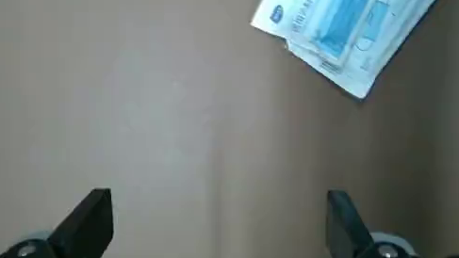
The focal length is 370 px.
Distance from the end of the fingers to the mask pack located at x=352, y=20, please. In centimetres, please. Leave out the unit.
42.6

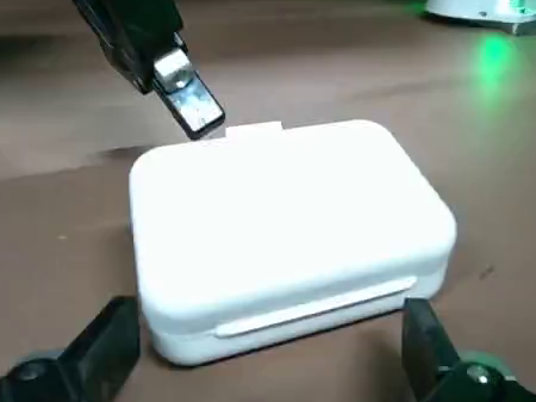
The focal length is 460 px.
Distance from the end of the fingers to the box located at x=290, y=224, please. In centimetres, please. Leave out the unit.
2.8

